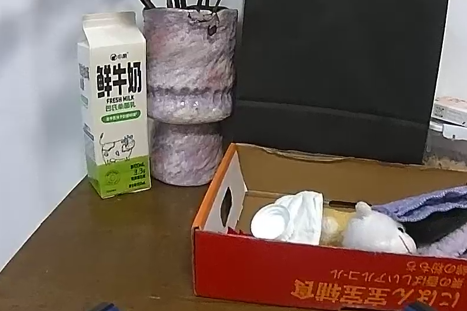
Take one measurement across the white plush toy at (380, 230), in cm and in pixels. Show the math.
Physical span ≈ 3.4 cm
Edges: (378, 252), (382, 212)
Span in the image = √((382 - 378)² + (252 - 212)²) = 40 px
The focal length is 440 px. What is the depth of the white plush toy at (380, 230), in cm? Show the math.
Distance from the camera = focal length · physical span / span in the image = 440 · 3.4 / 40 = 37.4 cm
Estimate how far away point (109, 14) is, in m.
0.486
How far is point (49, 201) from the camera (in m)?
0.751
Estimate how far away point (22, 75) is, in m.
0.652
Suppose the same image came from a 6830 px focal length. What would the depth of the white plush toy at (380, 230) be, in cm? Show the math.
Distance from the camera = focal length · physical span / span in the image = 6830 · 3.4 / 40 = 580.5 cm
